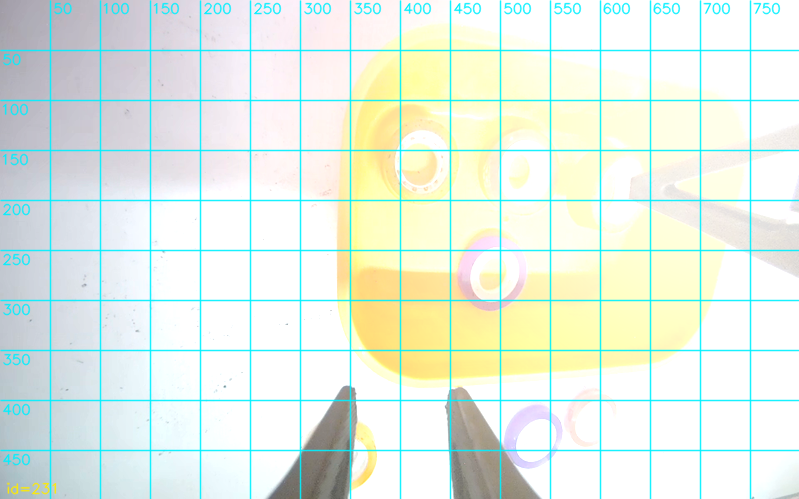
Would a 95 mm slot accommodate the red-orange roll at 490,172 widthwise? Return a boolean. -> True
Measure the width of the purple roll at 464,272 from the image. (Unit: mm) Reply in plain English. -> The physical width of the purple roll at 464,272 comes out to 55 mm.
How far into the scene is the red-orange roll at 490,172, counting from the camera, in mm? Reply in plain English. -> From the lens, the red-orange roll at 490,172 is about 193 mm away.
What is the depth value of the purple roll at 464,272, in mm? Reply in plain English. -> The purple roll at 464,272 has a depth from the camera of 208 mm.
